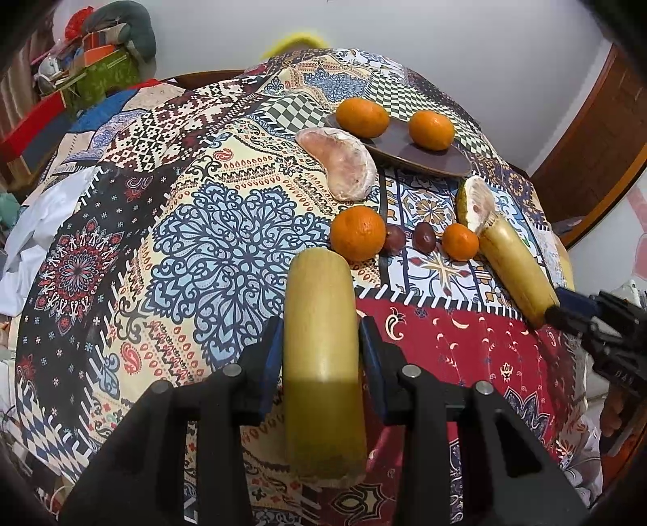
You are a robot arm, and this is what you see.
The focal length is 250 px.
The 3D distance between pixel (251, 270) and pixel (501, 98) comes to 77.0 inches.
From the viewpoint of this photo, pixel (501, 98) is 43.7 inches away.
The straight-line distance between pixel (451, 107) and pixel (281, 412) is 26.3 inches.
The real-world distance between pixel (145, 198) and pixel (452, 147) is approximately 15.1 inches.
